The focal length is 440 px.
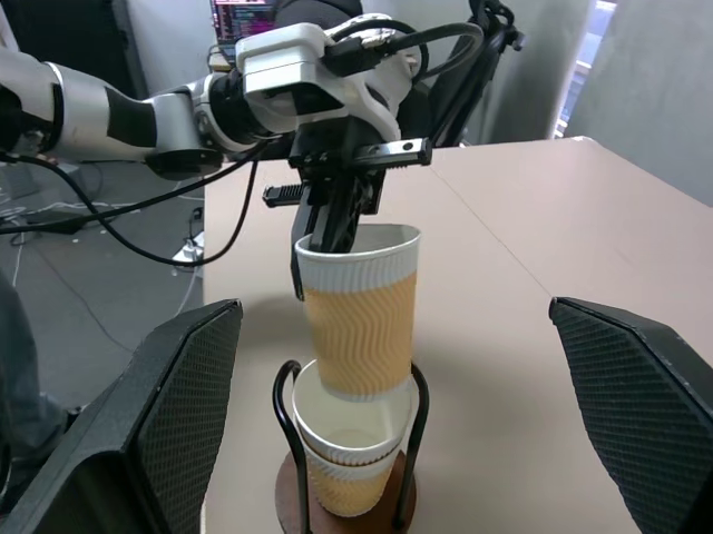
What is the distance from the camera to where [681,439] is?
0.211ft

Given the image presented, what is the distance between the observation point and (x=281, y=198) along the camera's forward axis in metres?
0.309

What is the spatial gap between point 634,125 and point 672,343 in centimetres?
133.8

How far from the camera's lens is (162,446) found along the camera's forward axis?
0.063 metres

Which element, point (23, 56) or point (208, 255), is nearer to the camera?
point (23, 56)

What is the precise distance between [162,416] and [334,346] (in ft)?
0.537

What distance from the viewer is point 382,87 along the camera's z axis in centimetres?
26.8

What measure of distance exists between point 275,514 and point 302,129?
0.843 feet

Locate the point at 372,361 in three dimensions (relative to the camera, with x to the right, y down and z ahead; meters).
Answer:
(0.012, 0.048, 0.225)

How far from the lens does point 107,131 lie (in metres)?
0.334

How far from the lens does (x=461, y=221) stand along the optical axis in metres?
0.642

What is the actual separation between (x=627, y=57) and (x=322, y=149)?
1.272 metres

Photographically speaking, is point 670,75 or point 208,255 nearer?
point 208,255

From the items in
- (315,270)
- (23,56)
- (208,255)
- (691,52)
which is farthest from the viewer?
(691,52)

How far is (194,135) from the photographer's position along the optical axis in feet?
1.181

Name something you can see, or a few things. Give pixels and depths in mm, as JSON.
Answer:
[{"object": "cup", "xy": [348, 462], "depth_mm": 239}]

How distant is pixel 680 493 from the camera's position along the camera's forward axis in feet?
0.214

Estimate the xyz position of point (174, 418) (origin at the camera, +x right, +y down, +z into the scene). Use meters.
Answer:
(-0.027, 0.023, 0.066)
